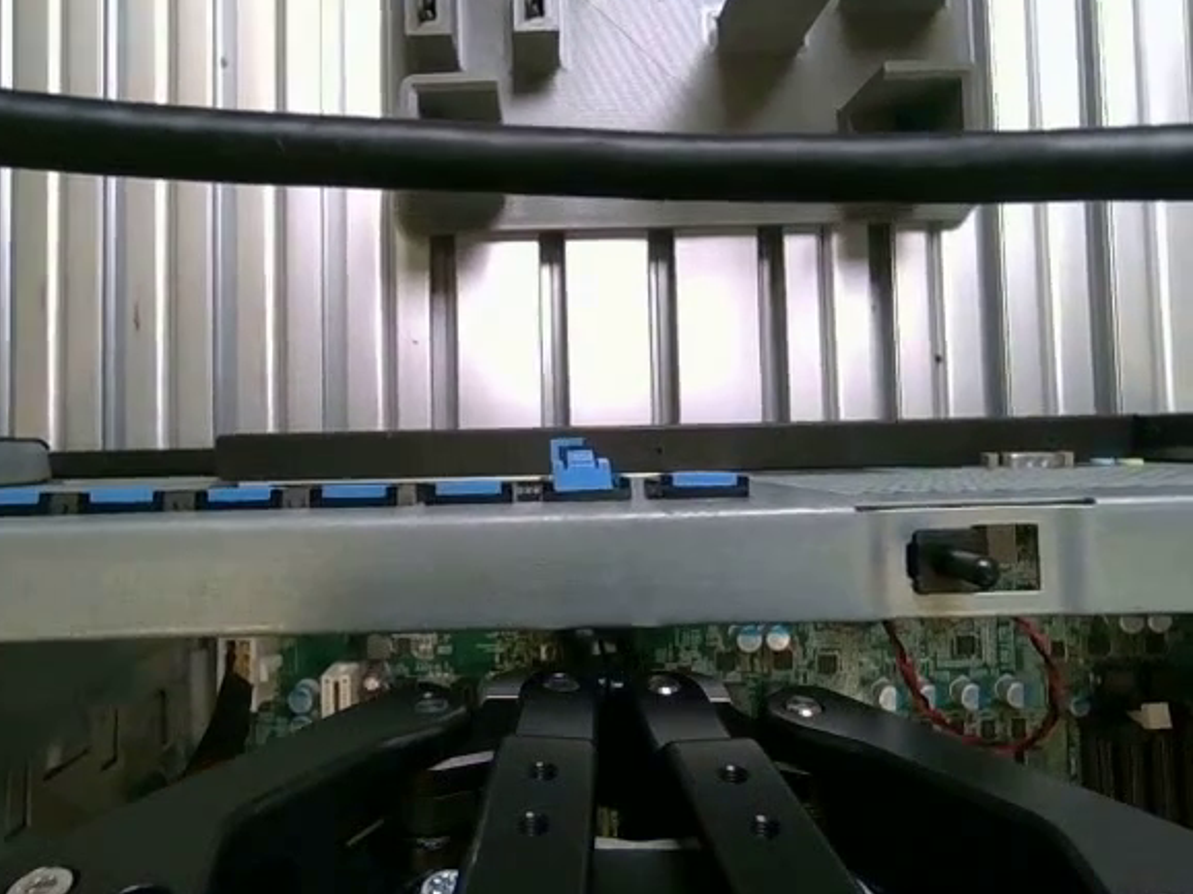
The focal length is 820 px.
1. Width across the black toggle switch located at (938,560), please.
approximately 12 millimeters
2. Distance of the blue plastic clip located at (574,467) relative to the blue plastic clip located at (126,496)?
approximately 79 millimeters
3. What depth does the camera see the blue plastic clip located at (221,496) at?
approximately 138 millimeters
